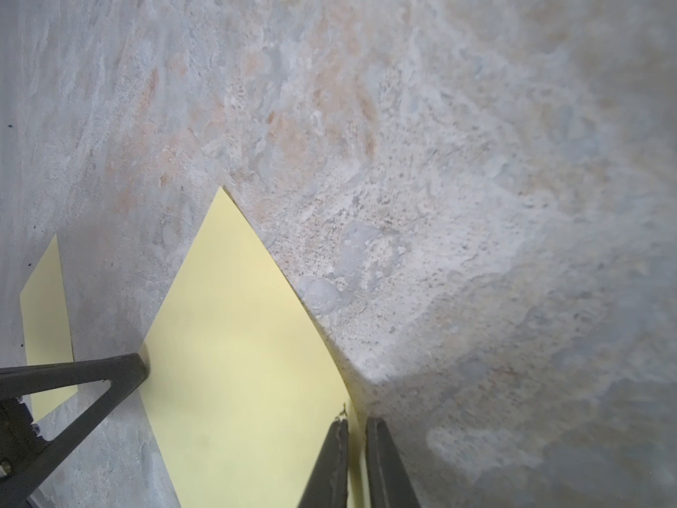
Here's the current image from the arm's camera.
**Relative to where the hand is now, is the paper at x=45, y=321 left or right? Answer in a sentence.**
With respect to the fingers, the paper at x=45, y=321 is located on the left.

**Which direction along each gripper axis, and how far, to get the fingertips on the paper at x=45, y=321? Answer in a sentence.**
Move the gripper 32.6 cm left, 9.0 cm down and 17.7 cm forward.

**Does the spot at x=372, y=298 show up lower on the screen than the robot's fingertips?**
No.

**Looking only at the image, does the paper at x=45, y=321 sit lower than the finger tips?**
No.

